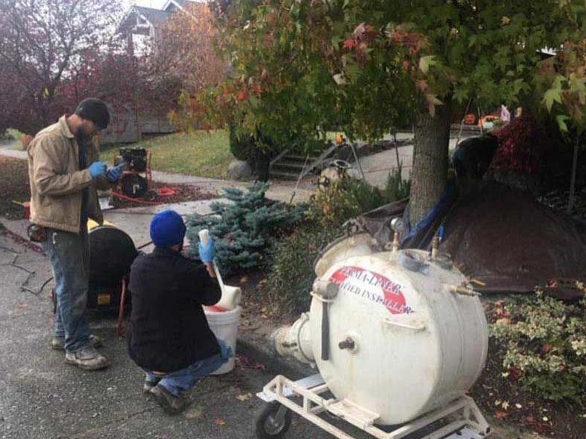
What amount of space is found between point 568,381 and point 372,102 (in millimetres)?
2929

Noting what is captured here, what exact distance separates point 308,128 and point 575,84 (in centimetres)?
275

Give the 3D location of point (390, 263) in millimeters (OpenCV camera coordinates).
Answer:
(444, 200, 2747)

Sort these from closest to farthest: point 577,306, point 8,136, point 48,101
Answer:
point 577,306, point 48,101, point 8,136

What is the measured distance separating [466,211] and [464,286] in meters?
2.28

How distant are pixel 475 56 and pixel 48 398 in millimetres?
3347

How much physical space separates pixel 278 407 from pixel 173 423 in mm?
683

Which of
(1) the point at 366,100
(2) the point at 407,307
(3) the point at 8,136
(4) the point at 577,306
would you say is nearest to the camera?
(2) the point at 407,307

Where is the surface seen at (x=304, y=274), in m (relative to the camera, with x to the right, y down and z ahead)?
(0.09, 0.45, 4.90)

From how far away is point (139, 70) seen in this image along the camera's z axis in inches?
464

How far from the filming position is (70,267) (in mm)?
4208

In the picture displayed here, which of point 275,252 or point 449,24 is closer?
point 449,24

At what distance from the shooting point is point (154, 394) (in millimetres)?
3620

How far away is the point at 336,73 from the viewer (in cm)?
340

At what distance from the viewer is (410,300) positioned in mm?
2584

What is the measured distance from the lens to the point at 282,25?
11.4 ft

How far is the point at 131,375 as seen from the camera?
13.6ft

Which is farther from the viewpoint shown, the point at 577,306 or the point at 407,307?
the point at 577,306

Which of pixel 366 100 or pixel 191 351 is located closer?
pixel 191 351

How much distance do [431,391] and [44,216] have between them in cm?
287

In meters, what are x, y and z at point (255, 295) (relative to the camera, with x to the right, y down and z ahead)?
(-0.33, 0.68, 5.33)

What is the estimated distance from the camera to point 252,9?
4.02 metres

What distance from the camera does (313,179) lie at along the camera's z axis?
12747 millimetres
